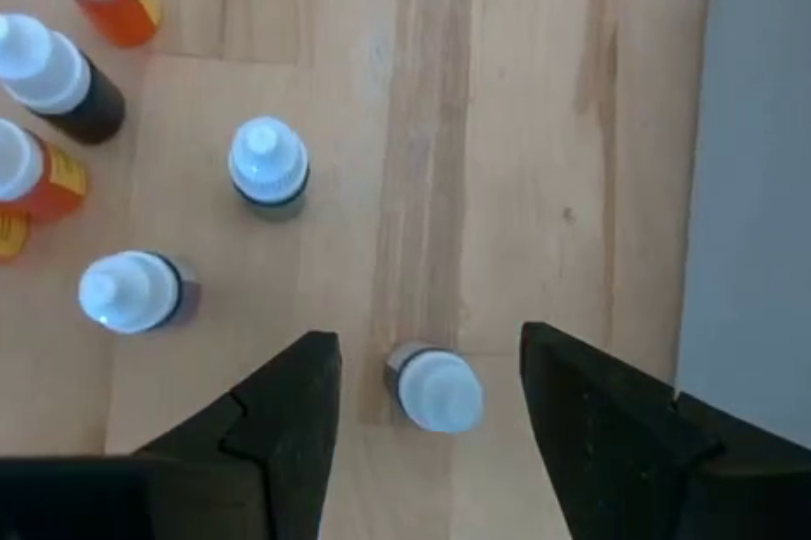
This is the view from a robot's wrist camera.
Query: How much up-down offset separates the small white-capped dropper bottle from the TCP's approach line in the tool frame?
Result: down 0.6 inches
Query: how far ahead of the gripper tips is the small white-capped dropper bottle along its axis
Result: 0.2 inches
